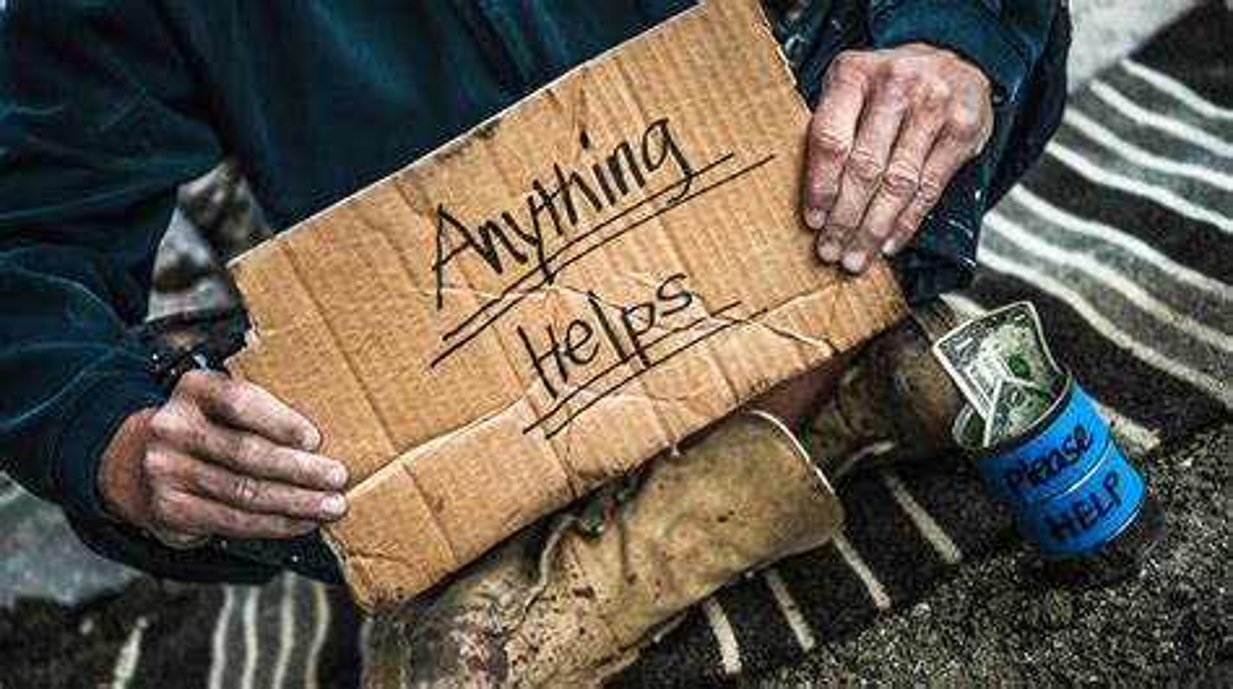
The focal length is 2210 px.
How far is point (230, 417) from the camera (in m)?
1.179
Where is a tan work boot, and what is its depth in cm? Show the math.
Position in the image: (617, 565)
Edges: (373, 685), (815, 471)
Size in the image = √((815 - 373)² + (685 - 471)²) = 491 px
Actual size ≈ 29.4 cm
Distance from the camera = focal length × actual size / size in the image = 2210 × 29.4 / 491 = 132.3 cm
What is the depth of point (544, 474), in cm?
122.5
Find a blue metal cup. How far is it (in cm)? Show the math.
Position in the image: (1060, 477)
Edges: (963, 409), (1127, 523)
Size in the image = √((1127 - 963)² + (523 - 409)²) = 200 px
Actual size ≈ 11.1 cm
Distance from the camera = focal length × actual size / size in the image = 2210 × 11.1 / 200 = 122.7 cm
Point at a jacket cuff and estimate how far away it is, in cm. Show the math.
Position in the image: (92, 440)
Edges: (61, 505), (123, 378)
Size in the image = √((123 - 61)² + (505 - 378)²) = 141 px
Actual size ≈ 8.2 cm
Distance from the camera = focal length × actual size / size in the image = 2210 × 8.2 / 141 = 128.5 cm
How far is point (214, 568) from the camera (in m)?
1.374
